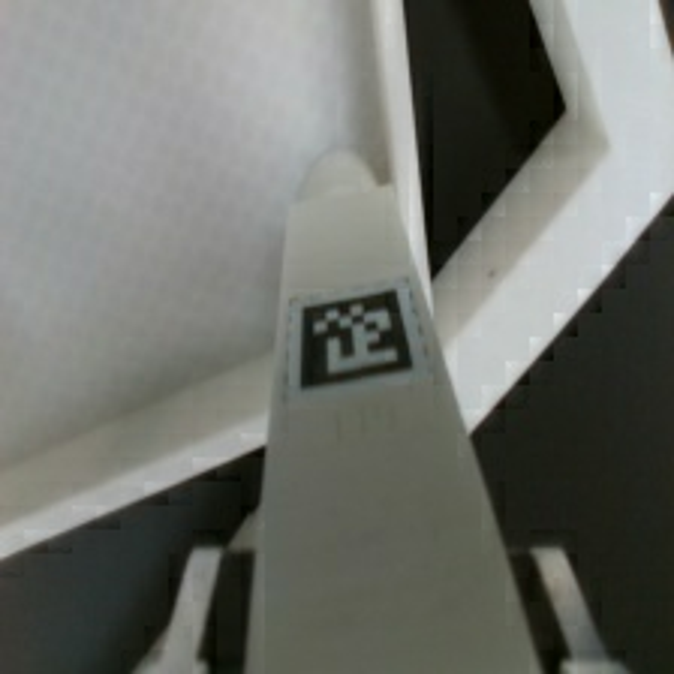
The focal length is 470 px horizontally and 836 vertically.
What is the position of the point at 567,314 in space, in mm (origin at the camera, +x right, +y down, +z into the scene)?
(72, -3, 152)

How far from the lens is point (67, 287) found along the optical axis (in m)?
0.175

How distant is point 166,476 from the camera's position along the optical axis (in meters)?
0.174

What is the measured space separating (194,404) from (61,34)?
82 mm

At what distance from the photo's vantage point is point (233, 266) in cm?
17.4

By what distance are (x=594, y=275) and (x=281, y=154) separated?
103mm

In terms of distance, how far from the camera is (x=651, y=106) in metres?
0.135

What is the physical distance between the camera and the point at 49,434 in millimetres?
190

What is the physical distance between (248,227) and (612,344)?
0.466 feet

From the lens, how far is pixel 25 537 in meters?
0.177

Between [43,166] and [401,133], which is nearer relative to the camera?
[401,133]

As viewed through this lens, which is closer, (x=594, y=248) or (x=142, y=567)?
(x=594, y=248)

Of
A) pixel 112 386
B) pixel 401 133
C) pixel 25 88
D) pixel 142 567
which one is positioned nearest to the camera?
pixel 401 133

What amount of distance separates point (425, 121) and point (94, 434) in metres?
0.144

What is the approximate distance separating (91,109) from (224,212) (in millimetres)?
46

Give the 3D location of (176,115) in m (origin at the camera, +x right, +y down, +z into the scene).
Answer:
(-0.056, -0.041, 0.160)

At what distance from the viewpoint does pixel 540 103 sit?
0.532ft

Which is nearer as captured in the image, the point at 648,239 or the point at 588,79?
the point at 588,79

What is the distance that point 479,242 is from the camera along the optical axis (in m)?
0.168

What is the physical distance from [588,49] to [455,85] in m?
0.042

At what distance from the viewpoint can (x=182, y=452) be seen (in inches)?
6.81

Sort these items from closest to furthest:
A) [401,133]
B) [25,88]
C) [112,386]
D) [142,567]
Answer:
1. [401,133]
2. [25,88]
3. [112,386]
4. [142,567]

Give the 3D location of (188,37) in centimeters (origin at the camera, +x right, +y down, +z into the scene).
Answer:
(-5.0, -5.3, 15.4)
